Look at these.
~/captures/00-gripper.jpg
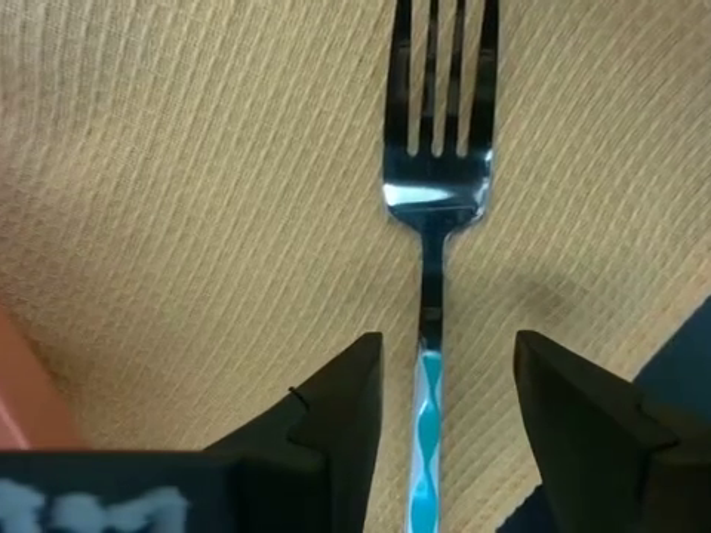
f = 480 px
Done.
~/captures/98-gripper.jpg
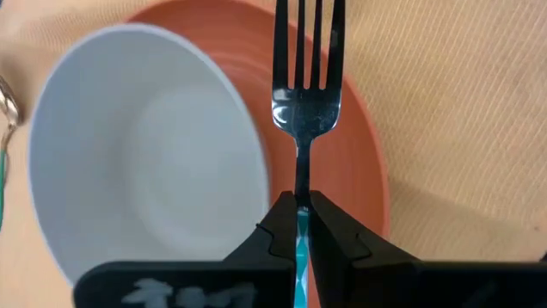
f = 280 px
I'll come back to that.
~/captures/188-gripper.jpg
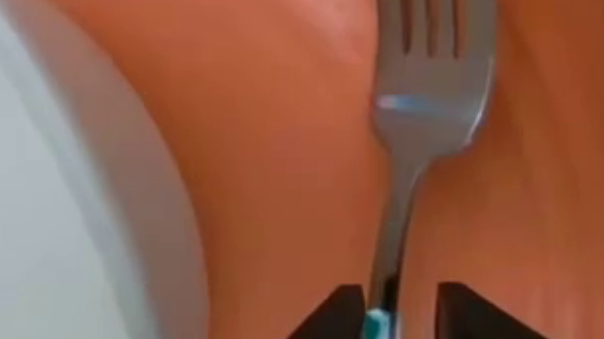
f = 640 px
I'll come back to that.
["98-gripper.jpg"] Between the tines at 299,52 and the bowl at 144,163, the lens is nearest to the tines.
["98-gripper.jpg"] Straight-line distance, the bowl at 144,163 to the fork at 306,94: 156mm.
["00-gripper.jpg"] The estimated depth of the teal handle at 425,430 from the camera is 116mm.
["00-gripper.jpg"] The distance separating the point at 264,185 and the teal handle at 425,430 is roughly 69mm.
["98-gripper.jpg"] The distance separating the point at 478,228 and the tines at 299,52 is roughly 134mm.
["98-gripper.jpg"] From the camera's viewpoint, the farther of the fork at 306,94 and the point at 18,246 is the point at 18,246.
